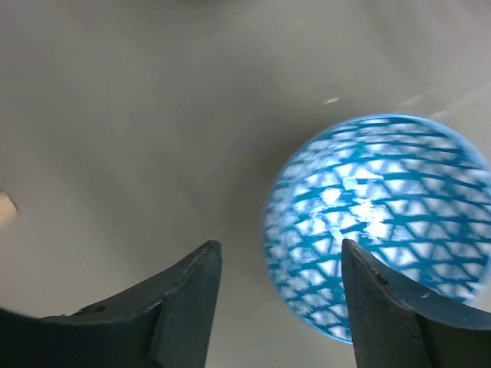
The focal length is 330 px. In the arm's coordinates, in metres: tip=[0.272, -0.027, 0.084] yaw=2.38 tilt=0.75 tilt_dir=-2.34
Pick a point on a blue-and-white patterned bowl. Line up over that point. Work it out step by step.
Blue-and-white patterned bowl: at (394, 183)
Going straight down, the gripper lands at: (280, 222)
Error right in the image ≈ 0.065 m
Error up in the image ≈ 0.026 m
Image right, in the arm's axes = (cos(yaw), sin(yaw)) = (cos(2.38), sin(2.38)) = (-0.724, 0.690)
Image up, in the arm's axes = (-sin(yaw), cos(yaw)) = (-0.690, -0.724)
Move = error right * image right + error up * image up = 0.065 * (-0.724, 0.690) + 0.026 * (-0.690, -0.724) = (-0.065, 0.026) m
New position = tip + move = (0.272, -0.027) + (-0.065, 0.026) = (0.207, -0.001) m
Length of the move = sqrt((-0.065)^2 + 0.026^2) = 0.070 m
Lined up already (within 0.02 m)? 0.070 >= 0.02, so no
